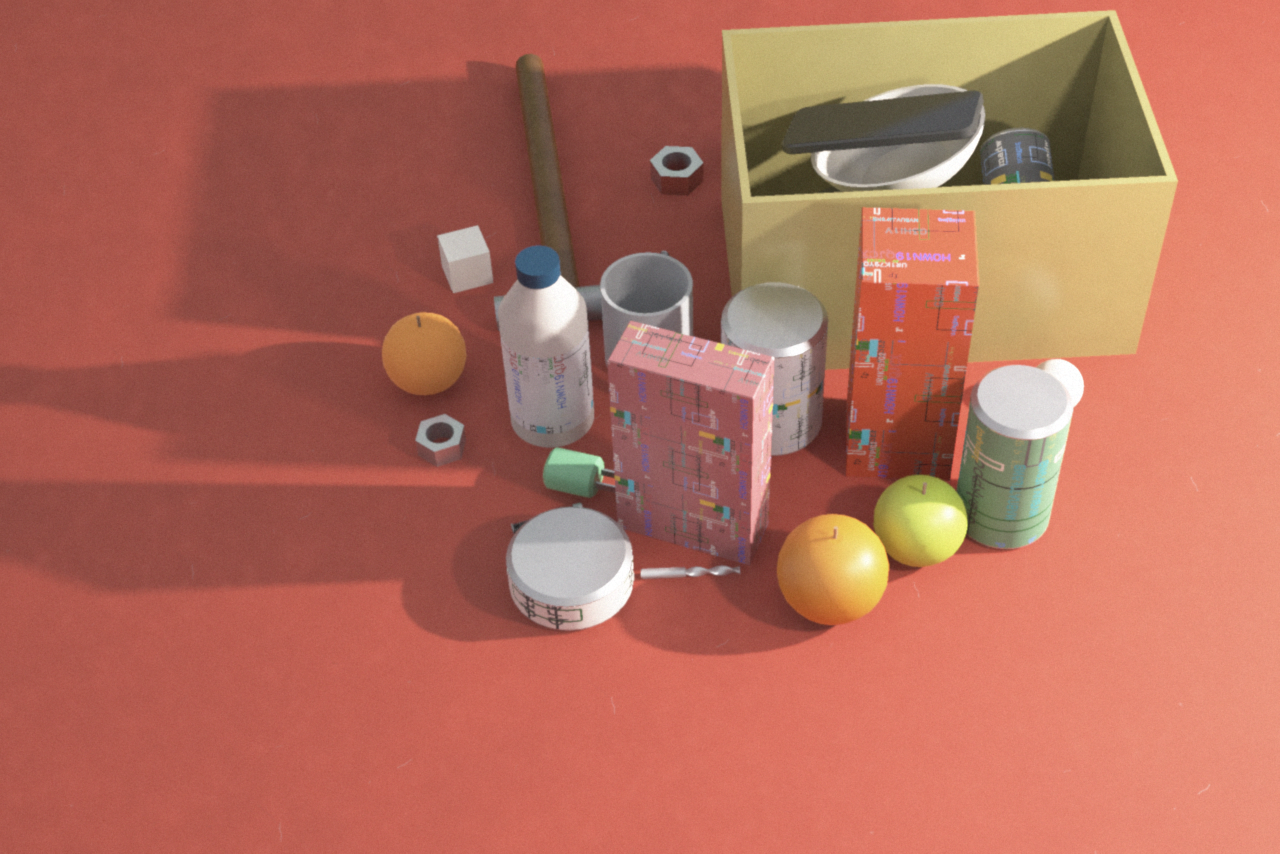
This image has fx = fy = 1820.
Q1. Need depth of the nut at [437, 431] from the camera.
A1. about 1.34 metres

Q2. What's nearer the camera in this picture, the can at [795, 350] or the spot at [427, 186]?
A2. the can at [795, 350]

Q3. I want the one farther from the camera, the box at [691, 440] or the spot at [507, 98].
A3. the spot at [507, 98]

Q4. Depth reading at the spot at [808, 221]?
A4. about 1.27 metres

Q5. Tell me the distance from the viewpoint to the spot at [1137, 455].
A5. about 1.31 metres

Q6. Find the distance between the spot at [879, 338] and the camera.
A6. about 1.20 metres

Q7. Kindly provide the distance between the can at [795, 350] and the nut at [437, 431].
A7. about 0.28 metres

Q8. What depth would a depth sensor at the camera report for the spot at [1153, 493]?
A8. about 1.29 metres

